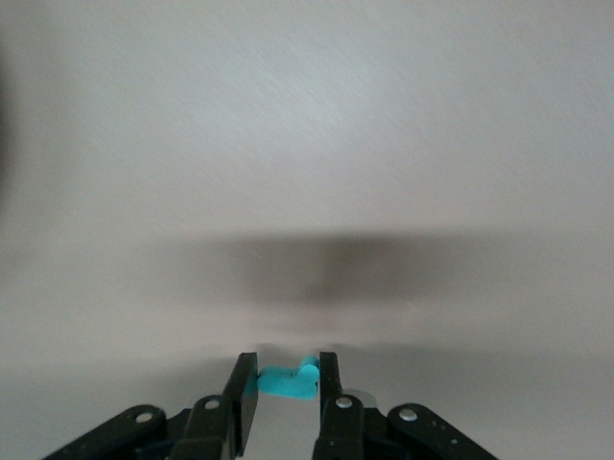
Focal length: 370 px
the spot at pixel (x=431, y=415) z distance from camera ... 11.0 cm.
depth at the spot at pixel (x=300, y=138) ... 16.0 cm.
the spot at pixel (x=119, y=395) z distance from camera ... 18.1 cm.
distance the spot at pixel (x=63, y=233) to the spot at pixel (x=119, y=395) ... 8.3 cm.
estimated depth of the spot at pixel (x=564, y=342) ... 16.8 cm.
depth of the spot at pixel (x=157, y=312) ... 17.4 cm.
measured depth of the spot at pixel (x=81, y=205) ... 16.8 cm.
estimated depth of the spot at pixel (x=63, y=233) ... 17.1 cm.
